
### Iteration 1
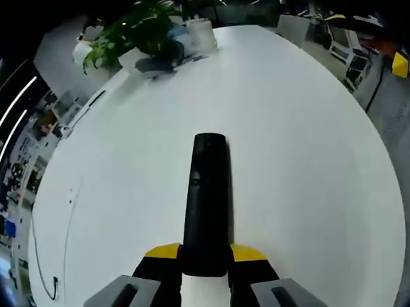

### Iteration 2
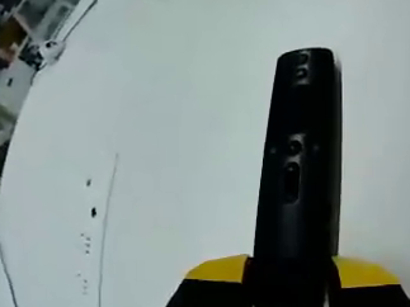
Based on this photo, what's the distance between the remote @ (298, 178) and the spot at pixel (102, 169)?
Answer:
about 20.8 cm
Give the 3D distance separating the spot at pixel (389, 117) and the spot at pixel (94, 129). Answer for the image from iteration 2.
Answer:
about 29.8 cm
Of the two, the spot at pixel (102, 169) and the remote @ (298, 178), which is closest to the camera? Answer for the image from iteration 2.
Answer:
the remote @ (298, 178)
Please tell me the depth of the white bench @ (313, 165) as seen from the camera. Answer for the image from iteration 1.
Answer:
about 13.9 cm
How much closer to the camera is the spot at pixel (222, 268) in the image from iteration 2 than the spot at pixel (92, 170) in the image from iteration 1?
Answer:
13.1 cm
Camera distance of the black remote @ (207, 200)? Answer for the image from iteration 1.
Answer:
about 13.9 cm
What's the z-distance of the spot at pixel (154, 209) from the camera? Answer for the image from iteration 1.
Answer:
about 16.1 cm
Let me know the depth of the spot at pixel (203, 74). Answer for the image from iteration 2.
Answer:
about 22.5 cm
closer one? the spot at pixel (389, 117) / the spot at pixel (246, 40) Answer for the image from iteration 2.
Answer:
the spot at pixel (389, 117)
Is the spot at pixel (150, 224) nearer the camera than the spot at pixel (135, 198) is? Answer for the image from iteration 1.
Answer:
yep
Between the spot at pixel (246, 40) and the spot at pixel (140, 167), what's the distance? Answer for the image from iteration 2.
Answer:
about 14.3 cm
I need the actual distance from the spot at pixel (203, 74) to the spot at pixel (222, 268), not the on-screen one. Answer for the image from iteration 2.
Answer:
about 16.3 cm
